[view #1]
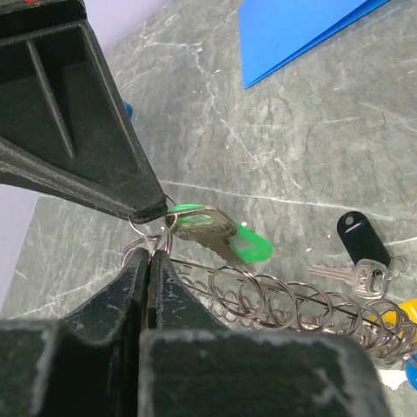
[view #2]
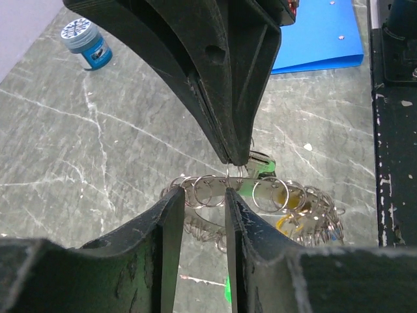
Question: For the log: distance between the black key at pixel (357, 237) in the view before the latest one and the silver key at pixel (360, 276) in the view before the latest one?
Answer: 2.7 cm

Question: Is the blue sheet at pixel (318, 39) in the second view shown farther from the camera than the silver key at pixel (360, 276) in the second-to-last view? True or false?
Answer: true

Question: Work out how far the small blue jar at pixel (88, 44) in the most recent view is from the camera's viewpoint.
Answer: 49.7 cm

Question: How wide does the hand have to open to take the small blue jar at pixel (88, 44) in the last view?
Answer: 5.9 cm

